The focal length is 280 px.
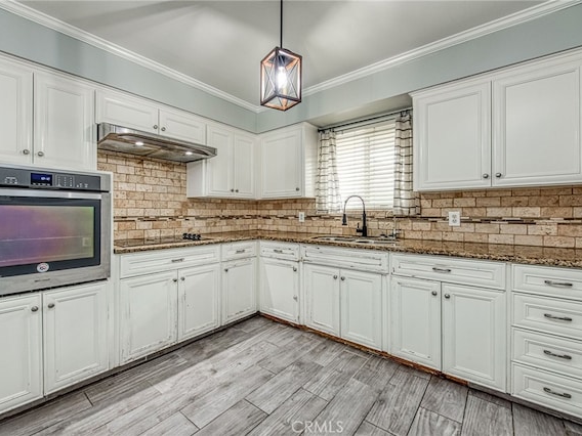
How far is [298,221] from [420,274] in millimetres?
1797

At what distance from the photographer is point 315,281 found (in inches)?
108

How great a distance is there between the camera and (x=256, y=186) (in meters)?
3.63

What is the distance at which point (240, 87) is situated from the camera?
3.07 metres

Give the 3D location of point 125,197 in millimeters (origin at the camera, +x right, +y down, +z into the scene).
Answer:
(-1603, -203, 2610)

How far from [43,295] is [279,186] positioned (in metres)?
2.43

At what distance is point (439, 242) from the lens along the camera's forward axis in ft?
8.44

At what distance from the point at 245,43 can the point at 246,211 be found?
2.18 meters

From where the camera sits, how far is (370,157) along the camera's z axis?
3.15m

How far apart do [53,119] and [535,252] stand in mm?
3442

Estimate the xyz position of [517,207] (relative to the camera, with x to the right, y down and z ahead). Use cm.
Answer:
(180, -9, 233)

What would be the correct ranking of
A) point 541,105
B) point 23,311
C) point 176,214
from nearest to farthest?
point 23,311 → point 541,105 → point 176,214

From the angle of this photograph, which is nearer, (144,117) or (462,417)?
(462,417)

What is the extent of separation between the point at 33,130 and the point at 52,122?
138mm

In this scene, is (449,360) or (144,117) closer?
(449,360)

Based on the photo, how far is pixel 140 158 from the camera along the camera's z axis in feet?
9.00

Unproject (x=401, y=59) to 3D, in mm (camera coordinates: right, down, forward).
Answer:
(966, -1403, 2529)

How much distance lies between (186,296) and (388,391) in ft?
5.76

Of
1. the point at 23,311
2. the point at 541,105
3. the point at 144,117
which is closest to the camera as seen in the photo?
the point at 23,311

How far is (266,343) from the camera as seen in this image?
257cm

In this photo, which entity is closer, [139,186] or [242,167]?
[139,186]

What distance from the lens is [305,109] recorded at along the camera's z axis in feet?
10.4

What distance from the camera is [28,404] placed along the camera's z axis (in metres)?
1.62
